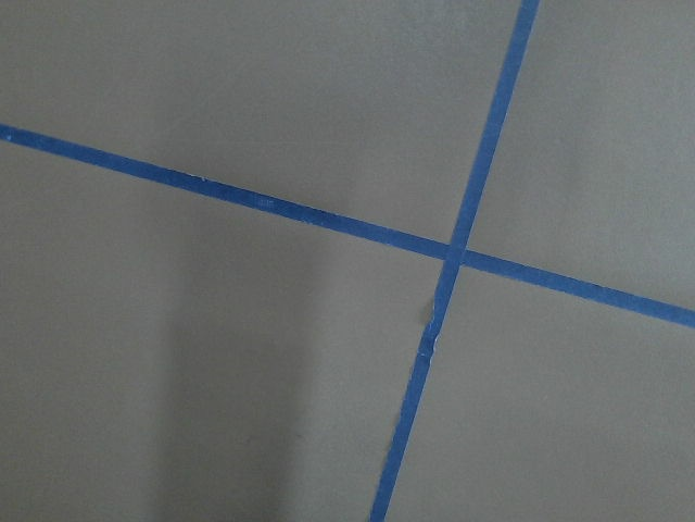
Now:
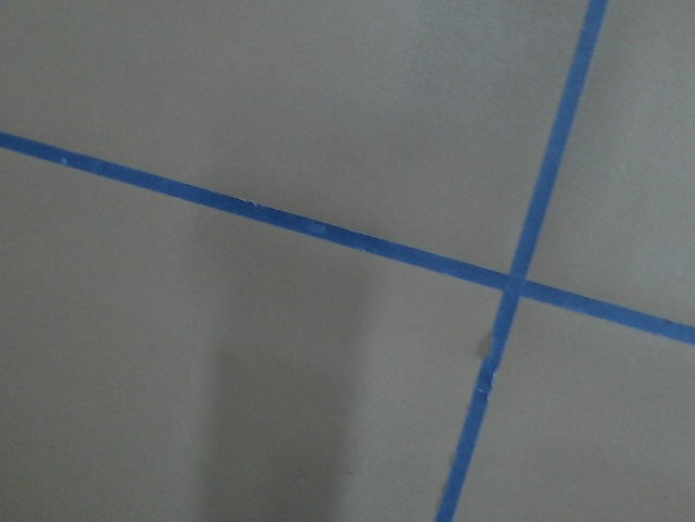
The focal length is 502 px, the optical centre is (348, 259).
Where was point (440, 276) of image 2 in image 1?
[385, 248]
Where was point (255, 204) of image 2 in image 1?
[204, 179]
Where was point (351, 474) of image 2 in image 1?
[303, 437]
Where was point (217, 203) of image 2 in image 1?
[166, 178]
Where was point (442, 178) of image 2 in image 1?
[386, 153]
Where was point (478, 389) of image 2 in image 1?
[421, 354]
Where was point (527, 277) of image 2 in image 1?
[466, 247]
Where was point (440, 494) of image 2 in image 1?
[387, 452]
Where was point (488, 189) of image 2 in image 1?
[430, 163]
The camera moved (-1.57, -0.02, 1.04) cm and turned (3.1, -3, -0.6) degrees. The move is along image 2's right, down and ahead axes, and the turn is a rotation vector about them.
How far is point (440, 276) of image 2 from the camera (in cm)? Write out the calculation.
Same point in image 1: (385, 248)
Lens distortion: small
Corrected for the turn = (385, 248) rotated by (-3.1, 3, 0.6) degrees = (412, 276)
Parallax in x = 412 − 440 = -28 px
Pixels from centre = 412 − 348 = 64 px
Depth = (focal length × move right − pixels from centre × move ahead) ÷ parallax = (502 × (-1.57) − 64 × 1.04) ÷ (-28) = (-788.14 − 66.56) ÷ (-28) = -854.7 ÷ (-28) = 30.5 cm
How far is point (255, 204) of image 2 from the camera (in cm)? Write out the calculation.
Same point in image 1: (204, 179)
Lens distortion: small
Corrected for the turn = (204, 179) rotated by (-3.1, 3, 0.6) degrees = (234, 206)
Parallax in x = 234 − 255 = -21 px
Pixels from centre = 234 − 348 = -114 px
Depth = (focal length × move right − pixels from centre × move ahead) ÷ parallax = (502 × (-1.57) − (-114) × 1.04) ÷ (-21) = (-788.14 − (-118.56)) ÷ (-21) = -669.58 ÷ (-21) = 31.9 cm
